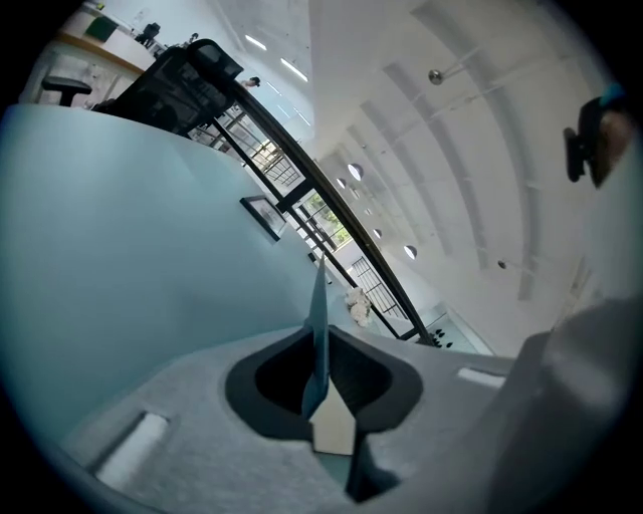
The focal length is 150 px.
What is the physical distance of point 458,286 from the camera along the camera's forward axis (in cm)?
343.6

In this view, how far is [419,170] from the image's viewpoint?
325.3 cm

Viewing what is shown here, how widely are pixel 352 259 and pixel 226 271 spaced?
6825 millimetres

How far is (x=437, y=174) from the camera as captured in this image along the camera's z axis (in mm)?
2845

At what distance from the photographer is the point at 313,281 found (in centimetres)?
46.7

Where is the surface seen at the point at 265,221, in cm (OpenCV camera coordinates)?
(-15.5, -8.6, 40.6)

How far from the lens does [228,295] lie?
17.4 cm

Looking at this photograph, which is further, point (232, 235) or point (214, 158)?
point (214, 158)

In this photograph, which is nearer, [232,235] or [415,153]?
[232,235]

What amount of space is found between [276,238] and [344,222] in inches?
17.44

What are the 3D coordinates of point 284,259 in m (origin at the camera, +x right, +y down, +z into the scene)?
(-0.096, 0.020, 0.392)

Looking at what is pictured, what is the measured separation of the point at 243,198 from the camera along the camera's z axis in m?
0.366

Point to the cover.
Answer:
[317, 322]

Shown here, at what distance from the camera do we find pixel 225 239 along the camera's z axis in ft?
0.773

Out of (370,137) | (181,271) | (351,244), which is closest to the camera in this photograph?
(181,271)

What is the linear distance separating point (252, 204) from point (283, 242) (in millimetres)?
147

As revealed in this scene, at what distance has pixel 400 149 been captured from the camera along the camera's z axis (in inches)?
127.18

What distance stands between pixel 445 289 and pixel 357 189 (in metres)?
4.924
